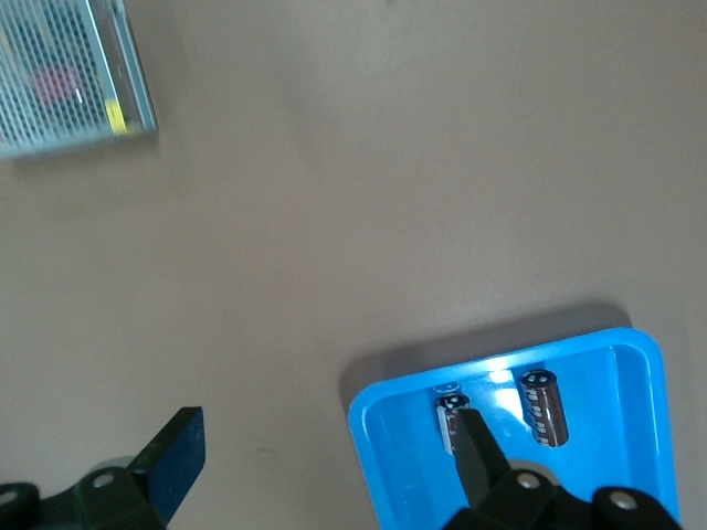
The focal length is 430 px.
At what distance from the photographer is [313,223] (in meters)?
0.356

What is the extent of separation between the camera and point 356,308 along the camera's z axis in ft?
1.223

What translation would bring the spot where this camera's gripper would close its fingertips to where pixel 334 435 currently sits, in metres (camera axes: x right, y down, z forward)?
(-0.011, 0.095, 0.240)

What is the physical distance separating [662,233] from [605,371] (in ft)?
0.420

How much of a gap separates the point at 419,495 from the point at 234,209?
1.053 ft

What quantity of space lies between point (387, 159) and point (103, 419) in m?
0.358

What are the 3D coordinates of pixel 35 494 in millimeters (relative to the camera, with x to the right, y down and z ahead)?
(-76, 53, 101)

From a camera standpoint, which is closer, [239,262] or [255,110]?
[255,110]

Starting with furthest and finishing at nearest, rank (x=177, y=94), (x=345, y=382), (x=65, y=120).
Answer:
(x=345, y=382) → (x=177, y=94) → (x=65, y=120)

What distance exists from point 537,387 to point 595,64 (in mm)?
258

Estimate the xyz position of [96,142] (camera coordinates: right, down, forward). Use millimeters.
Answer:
(-211, -103, 343)

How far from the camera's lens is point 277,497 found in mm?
423

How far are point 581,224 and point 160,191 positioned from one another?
348 mm

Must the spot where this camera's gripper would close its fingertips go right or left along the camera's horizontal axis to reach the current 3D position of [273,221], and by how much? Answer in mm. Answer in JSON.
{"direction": "left", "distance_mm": 59}

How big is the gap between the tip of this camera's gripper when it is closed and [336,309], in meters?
0.211

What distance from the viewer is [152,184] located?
351mm

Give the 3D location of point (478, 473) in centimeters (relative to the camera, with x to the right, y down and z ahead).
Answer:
(3.5, 5.8, 12.1)

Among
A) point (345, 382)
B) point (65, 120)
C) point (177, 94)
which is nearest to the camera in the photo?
point (65, 120)

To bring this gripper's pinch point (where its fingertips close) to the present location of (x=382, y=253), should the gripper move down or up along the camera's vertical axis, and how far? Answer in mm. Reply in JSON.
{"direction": "up", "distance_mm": 76}

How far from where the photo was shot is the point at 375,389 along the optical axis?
358 millimetres

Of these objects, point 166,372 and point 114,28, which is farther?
point 166,372

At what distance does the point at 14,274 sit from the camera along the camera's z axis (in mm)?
372

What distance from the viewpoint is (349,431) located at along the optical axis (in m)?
0.402

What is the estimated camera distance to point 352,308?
37.3 cm

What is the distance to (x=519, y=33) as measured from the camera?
31.7 cm

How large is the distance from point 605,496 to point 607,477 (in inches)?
15.25

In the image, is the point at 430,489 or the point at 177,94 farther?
the point at 430,489
